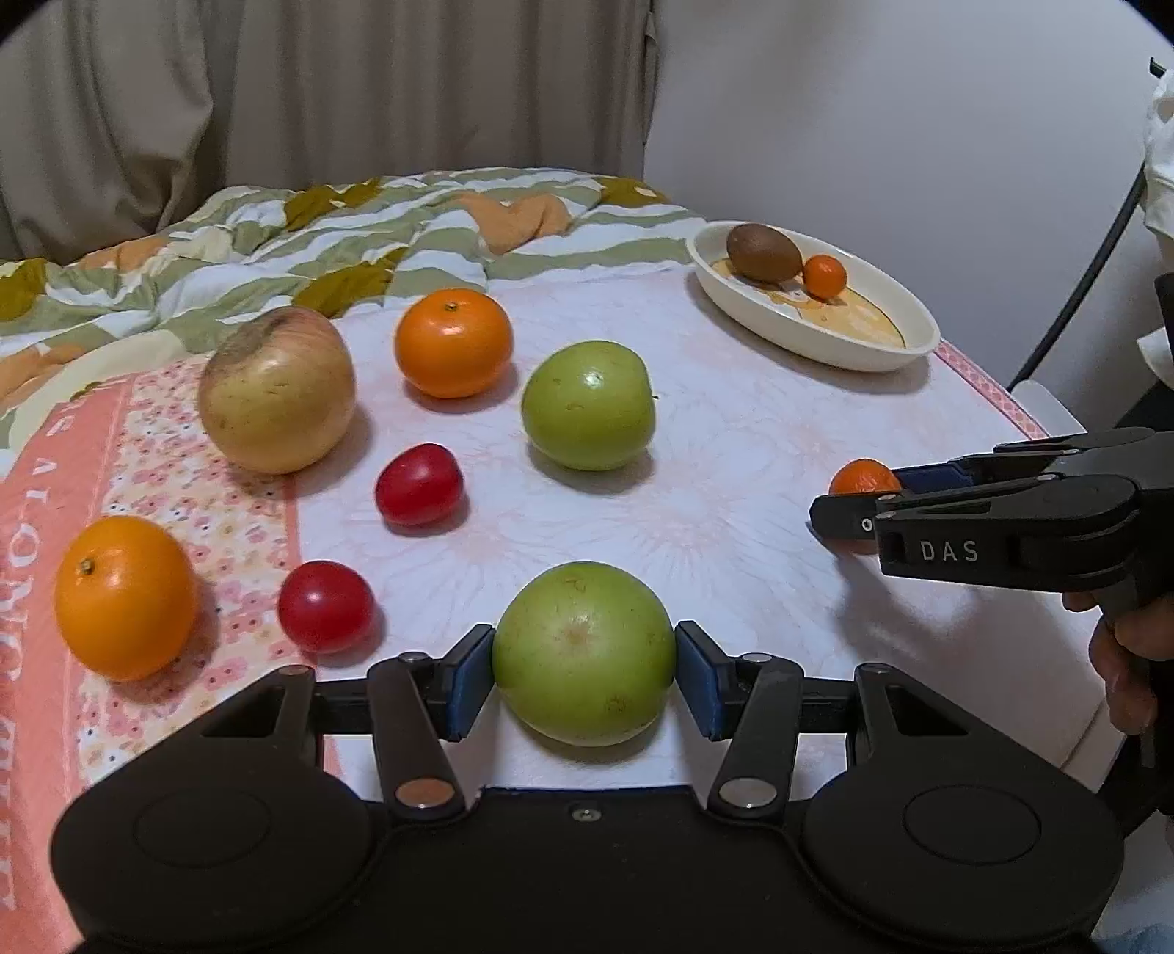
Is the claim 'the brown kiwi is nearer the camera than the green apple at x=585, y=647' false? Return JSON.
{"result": "yes"}
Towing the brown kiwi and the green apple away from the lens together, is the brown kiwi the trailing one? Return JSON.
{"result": "no"}
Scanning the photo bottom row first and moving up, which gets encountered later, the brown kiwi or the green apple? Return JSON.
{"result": "the brown kiwi"}
